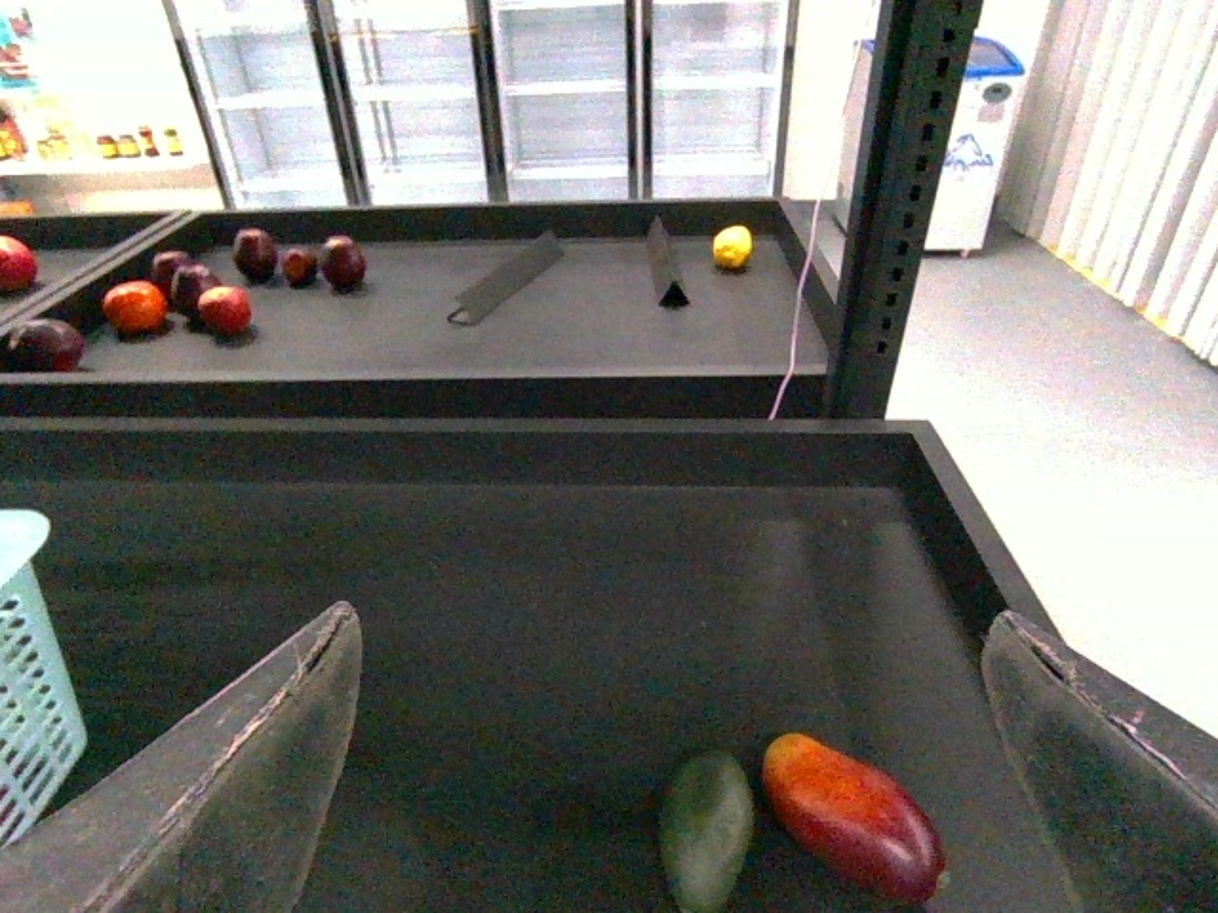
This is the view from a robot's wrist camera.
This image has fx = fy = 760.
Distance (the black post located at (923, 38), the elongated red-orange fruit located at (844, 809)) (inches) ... 23
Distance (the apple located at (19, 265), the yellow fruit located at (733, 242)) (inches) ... 49
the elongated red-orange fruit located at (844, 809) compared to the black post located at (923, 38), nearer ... elongated red-orange fruit
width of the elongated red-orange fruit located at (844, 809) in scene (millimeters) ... 66
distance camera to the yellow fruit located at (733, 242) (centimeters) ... 133
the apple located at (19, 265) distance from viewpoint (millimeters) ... 1322
